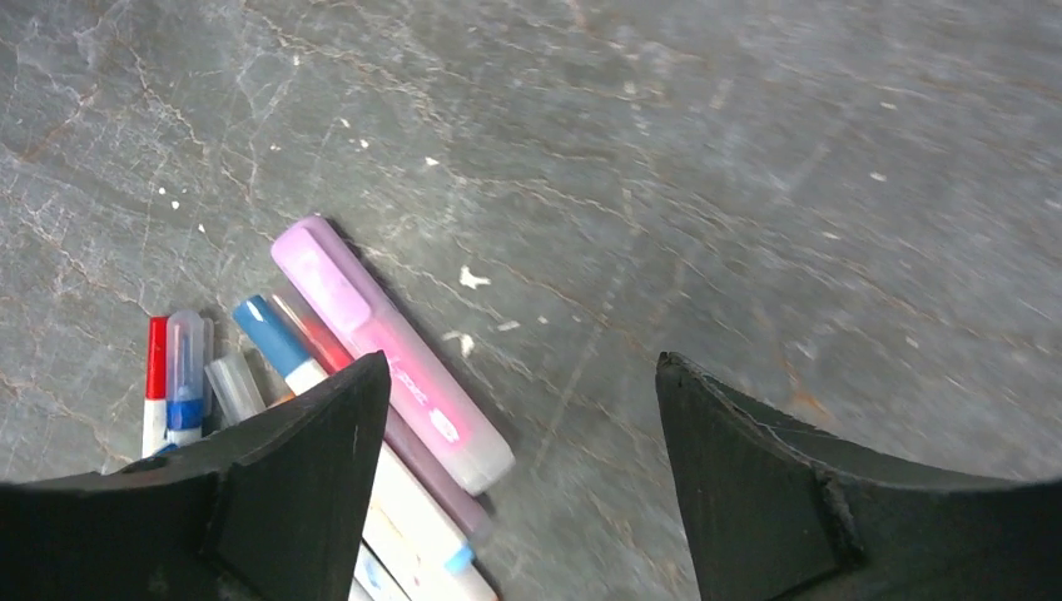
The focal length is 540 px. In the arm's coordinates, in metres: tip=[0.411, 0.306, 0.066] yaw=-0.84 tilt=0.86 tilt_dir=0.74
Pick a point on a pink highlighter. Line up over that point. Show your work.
Pink highlighter: at (345, 294)
Spot straight below the gripper: (525, 343)
Offset right in the image ≈ -0.064 m
Offset up in the image ≈ 0.018 m
Image right, in the arm's axes = (cos(yaw), sin(yaw)) = (cos(-0.84), sin(-0.84)) = (0.667, -0.745)
Image up, in the arm's axes = (-sin(yaw), cos(yaw)) = (0.745, 0.667)
Move = offset right × image right + offset up × image up = -0.064 × (0.667, -0.745) + 0.018 × (0.745, 0.667) = (-0.029, 0.060) m
Goal = tip + move = (0.411, 0.306) + (-0.029, 0.060) = (0.382, 0.366) m
Distance to move = √((-0.029)² + 0.060²) = 0.067 m
Already lined up (within 0.02 m)? 0.067 ≥ 0.02, so no
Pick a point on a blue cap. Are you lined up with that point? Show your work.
Blue cap: at (282, 349)
Spot straight below the gripper: (525, 343)
Offset right in the image ≈ -0.086 m
Offset up in the image ≈ -0.002 m
Image right, in the arm's axes = (cos(yaw), sin(yaw)) = (cos(-0.84), sin(-0.84)) = (0.667, -0.745)
Image up, in the arm's axes = (-sin(yaw), cos(yaw)) = (0.745, 0.667)
Move = offset right × image right + offset up × image up = -0.086 × (0.667, -0.745) + (-0.002) × (0.745, 0.667) = (-0.059, 0.063) m
Goal = tip + move = (0.411, 0.306) + (-0.059, 0.063) = (0.352, 0.369) m
Distance to move = √((-0.059)² + 0.063²) = 0.086 m
Lined up (within 0.02 m)? 0.086 ≥ 0.02, so no
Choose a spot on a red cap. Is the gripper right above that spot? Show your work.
Red cap: at (157, 331)
Spot straight below the gripper: (525, 343)
Offset right in the image ≈ -0.138 m
Offset up in the image ≈ 0.004 m
Image right, in the arm's axes = (cos(yaw), sin(yaw)) = (cos(-0.84), sin(-0.84)) = (0.667, -0.745)
Image up, in the arm's axes = (-sin(yaw), cos(yaw)) = (0.745, 0.667)
Move = offset right × image right + offset up × image up = -0.138 × (0.667, -0.745) + 0.004 × (0.745, 0.667) = (-0.089, 0.105) m
Goal = tip + move = (0.411, 0.306) + (-0.089, 0.105) = (0.322, 0.411) m
Distance to move = √((-0.089)² + 0.105²) = 0.138 m
Lined up (within 0.02 m)? 0.138 ≥ 0.02, so no
